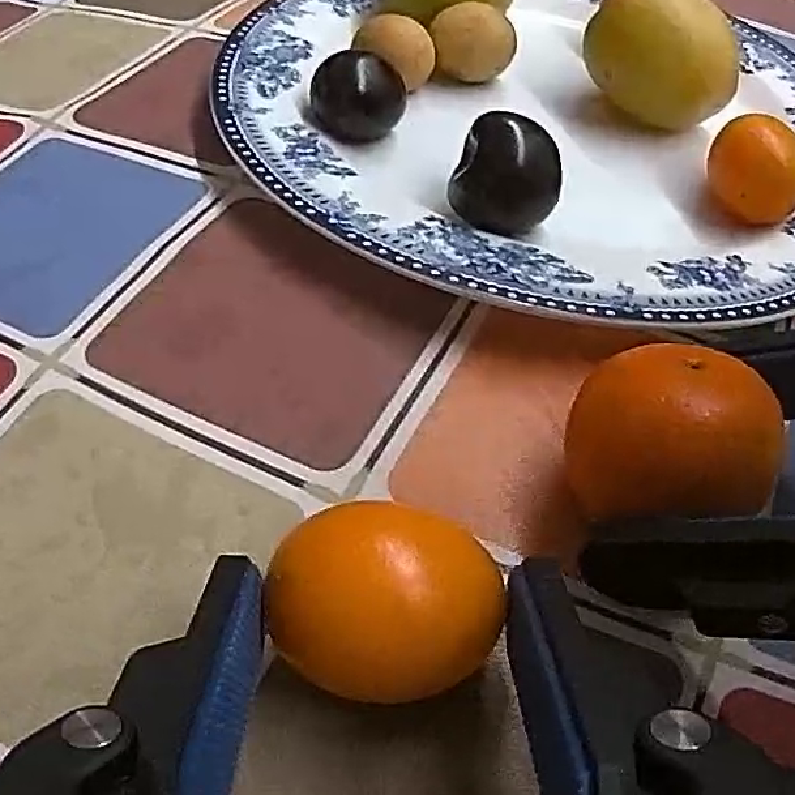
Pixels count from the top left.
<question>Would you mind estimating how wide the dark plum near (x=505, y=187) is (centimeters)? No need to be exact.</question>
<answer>3</answer>
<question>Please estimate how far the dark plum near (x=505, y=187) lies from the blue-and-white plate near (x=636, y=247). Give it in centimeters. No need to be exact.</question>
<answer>4</answer>
